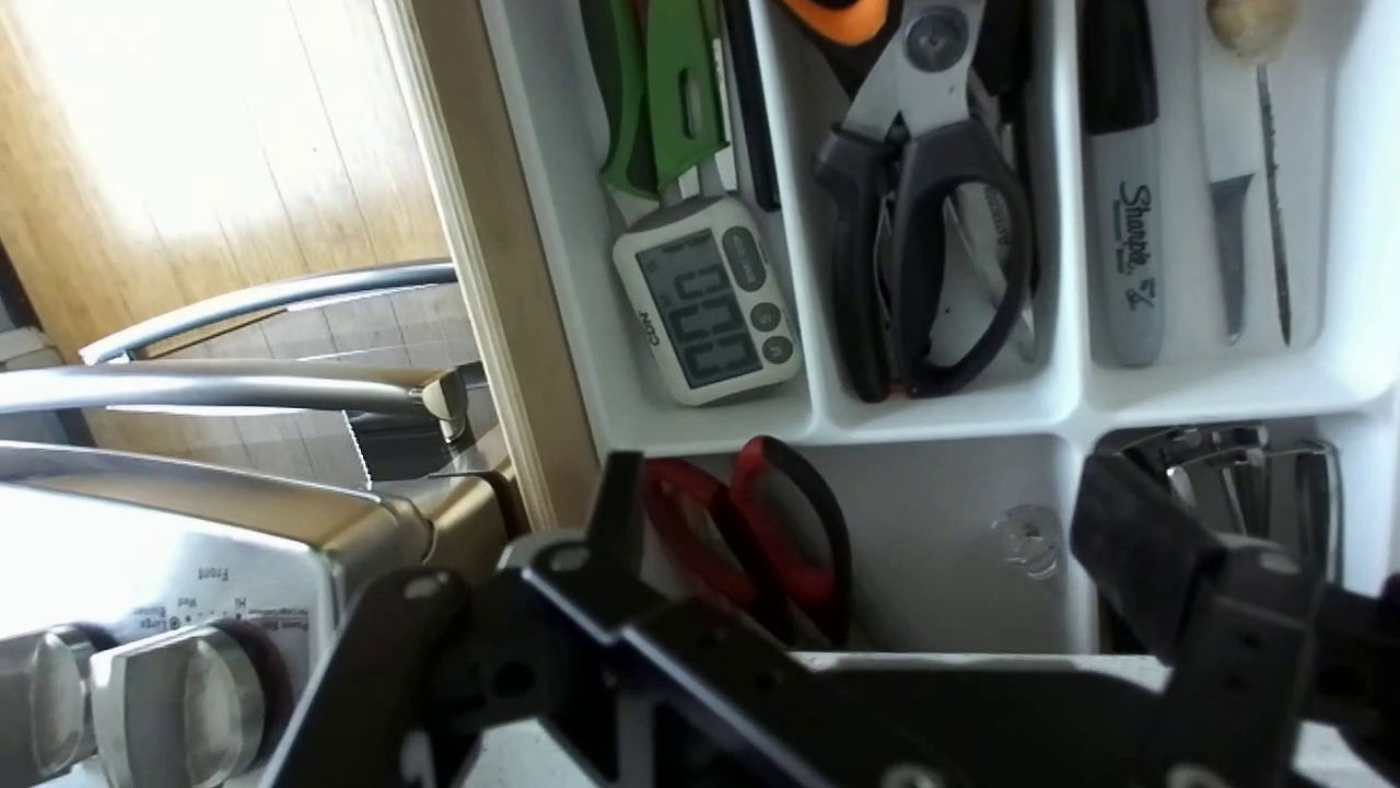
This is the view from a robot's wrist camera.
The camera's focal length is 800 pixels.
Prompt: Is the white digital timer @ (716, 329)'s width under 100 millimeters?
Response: Yes.

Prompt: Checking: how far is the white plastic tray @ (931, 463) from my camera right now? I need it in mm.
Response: 350

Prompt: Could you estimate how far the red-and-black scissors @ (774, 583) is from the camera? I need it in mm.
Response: 353

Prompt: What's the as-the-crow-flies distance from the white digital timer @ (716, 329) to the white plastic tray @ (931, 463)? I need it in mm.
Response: 110

